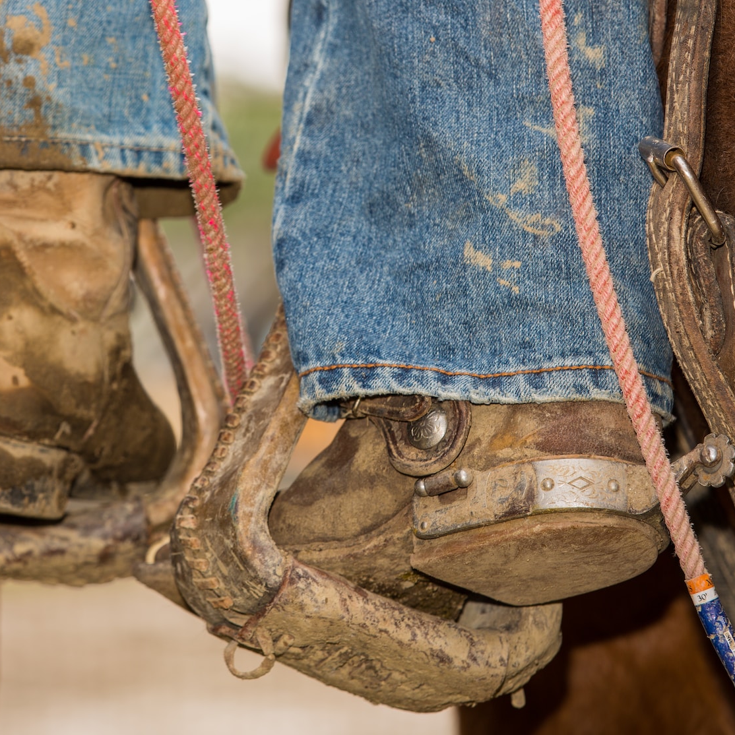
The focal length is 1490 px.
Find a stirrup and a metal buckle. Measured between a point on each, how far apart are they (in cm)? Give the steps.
Stirrup: pixel (323, 598), depth ≈ 57.2 cm
Metal buckle: pixel (680, 167), depth ≈ 54.1 cm
Gap in the image plane ≈ 20.7 cm
Depth gap = 57.2 - 54.1 = 3.1 cm
Total distance = √(gap in the image plane² + depth gap²) = √(20.7² + 3.1²) = 20.9 cm
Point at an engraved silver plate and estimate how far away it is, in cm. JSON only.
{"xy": [537, 492], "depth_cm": 53.6}
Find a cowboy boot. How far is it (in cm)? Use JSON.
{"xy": [475, 502], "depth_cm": 54.8}
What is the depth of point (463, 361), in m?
0.558
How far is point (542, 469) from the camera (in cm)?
53.8
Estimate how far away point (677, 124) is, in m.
0.552
